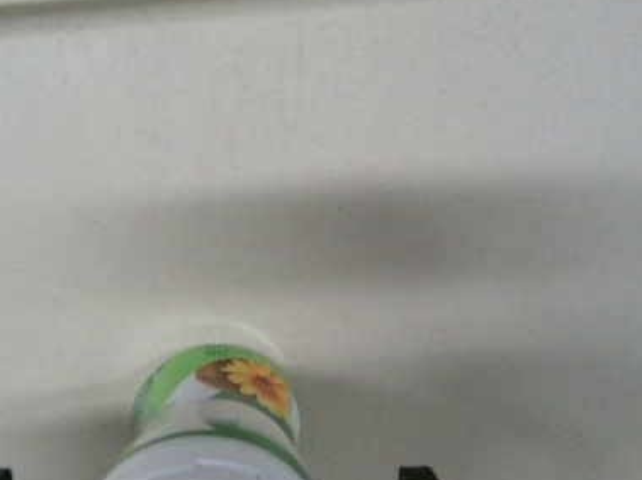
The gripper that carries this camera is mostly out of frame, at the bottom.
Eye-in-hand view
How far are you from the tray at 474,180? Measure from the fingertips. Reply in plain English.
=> Distance from the claw tips to the tray at 474,180 is estimated at 11.2 centimeters.
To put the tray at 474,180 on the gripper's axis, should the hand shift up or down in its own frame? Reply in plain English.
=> In the end effector's frame, the vertical direction toward the tray at 474,180 is up.
